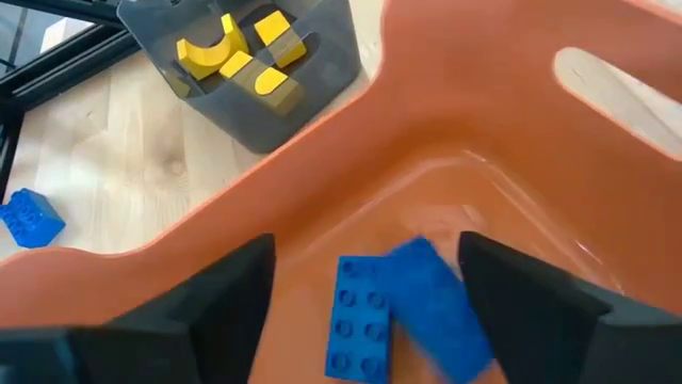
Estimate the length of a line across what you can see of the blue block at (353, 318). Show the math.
Actual span ≈ 3.1 cm
Opposite edges: (331, 318), (389, 320)
Span in pixels = √((389 - 331)² + (320 - 318)²) = 58 px
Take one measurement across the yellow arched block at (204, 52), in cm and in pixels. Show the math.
Actual span ≈ 6.5 cm
Opposite edges: (181, 65), (240, 32)
Span in pixels = √((240 - 181)² + (65 - 32)²) = 68 px
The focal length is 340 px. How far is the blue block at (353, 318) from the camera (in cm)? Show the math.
Distance = focal length · actual span / span in pixels = 340 · 3.1 / 58 = 18.2 cm
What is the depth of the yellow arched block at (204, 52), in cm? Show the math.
Distance = focal length · actual span / span in pixels = 340 · 6.5 / 68 = 32.5 cm
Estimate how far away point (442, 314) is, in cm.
15.5
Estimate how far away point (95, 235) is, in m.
0.30
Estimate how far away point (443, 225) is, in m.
0.20
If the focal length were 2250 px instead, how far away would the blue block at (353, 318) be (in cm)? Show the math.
Distance = focal length · actual span / span in pixels = 2250 · 3.1 / 58 = 120.3 cm
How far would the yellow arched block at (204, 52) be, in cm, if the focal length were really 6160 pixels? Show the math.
Distance = focal length · actual span / span in pixels = 6160 · 6.5 / 68 = 588.8 cm
